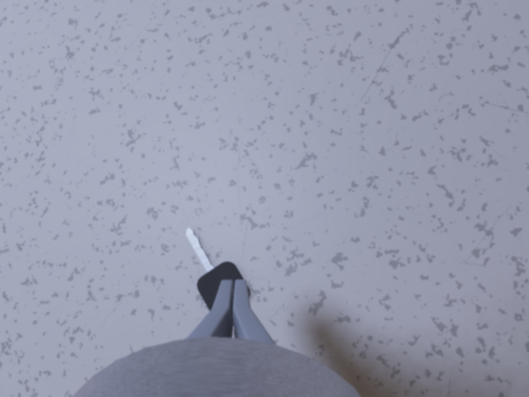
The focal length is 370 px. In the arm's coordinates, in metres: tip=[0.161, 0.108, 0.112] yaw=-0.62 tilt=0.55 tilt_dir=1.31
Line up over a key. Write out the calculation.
Key: pixel (213, 273)
Spot straight below the gripper: (265, 286)
Gap right in the picture: about -0.032 m
Gap up in the picture: about 0.009 m
Picture right, in the arm's axes = (cos(yaw), sin(yaw)) = (cos(-0.62), sin(-0.62)) = (0.814, -0.581)
Picture up, in the arm's axes = (-sin(yaw), cos(yaw)) = (0.581, 0.814)
Move = gap right * picture right + gap up * picture up = -0.032 * (0.814, -0.581) + 0.009 * (0.581, 0.814) = (-0.021, 0.026) m
New position = tip + move = (0.161, 0.108) + (-0.021, 0.026) = (0.140, 0.134) m
Length of the move = sqrt((-0.021)^2 + 0.026^2) = 0.033 m
Lined up already (within 0.02 m)? 0.033 >= 0.02, so no
